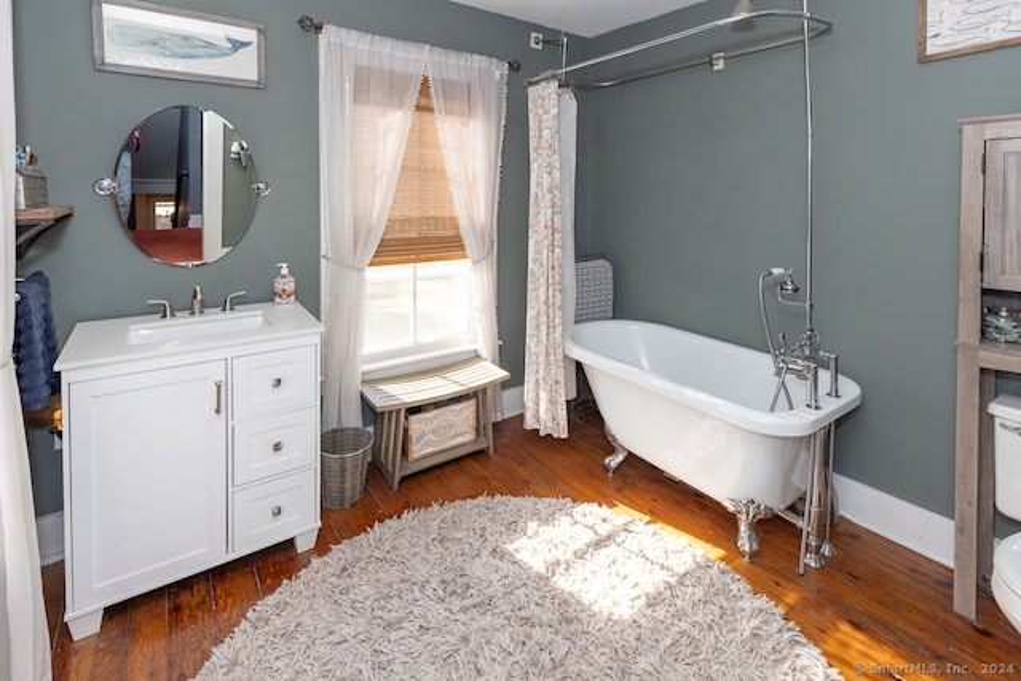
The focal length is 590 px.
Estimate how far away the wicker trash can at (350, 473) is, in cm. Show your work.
Edges: (344, 427), (344, 509)
Actual span ≈ 38.7 cm
Apparent span = 509 − 427 = 82 px
Distance = focal length × actual span ÷ apparent span = 590 × 38.7 ÷ 82 = 278.5 cm
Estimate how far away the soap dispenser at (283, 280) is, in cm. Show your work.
Edges: (284, 262), (284, 304)
Actual span ≈ 19.4 cm
Apparent span = 304 − 262 = 42 px
Distance = focal length × actual span ÷ apparent span = 590 × 19.4 ÷ 42 = 272.5 cm
